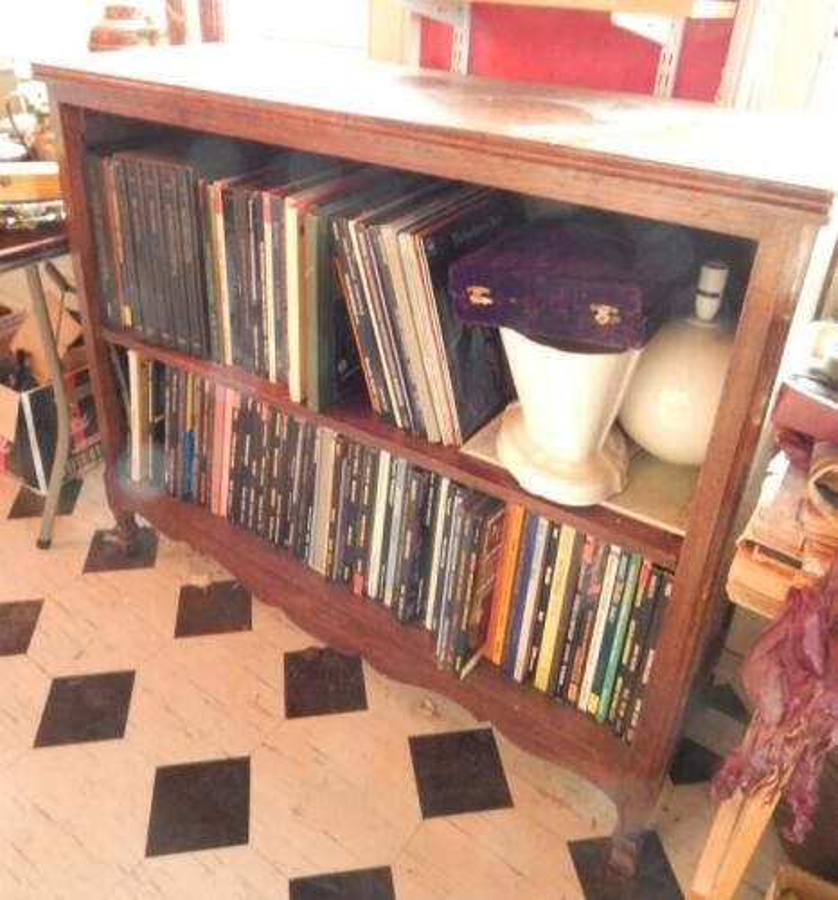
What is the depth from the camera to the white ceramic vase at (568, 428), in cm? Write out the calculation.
Edges: (566, 350), (566, 506)
Physical span parallel to the image plane: about 18.3 cm
Apparent span = 506 - 350 = 156 px
Focal length: about 780 px
Distance from the camera = focal length * physical span / apparent span = 780 * 18.3 / 156 = 91.5 cm
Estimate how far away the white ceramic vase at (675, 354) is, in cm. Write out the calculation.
Edges: (709, 261), (657, 459)
Physical span parallel to the image plane: about 22.8 cm
Apparent span = sqrt((709 - 657)^2 + (459 - 261)^2) = 205 px
Distance from the camera = focal length * physical span / apparent span = 780 * 22.8 / 205 = 86.8 cm
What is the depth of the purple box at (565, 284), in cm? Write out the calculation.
Edges: (448, 268), (657, 296)
Physical span parallel to the image plane: about 23.0 cm
Apparent span = sqrt((657 - 448)^2 + (296 - 268)^2) = 211 px
Distance from the camera = focal length * physical span / apparent span = 780 * 23.0 / 211 = 85.0 cm
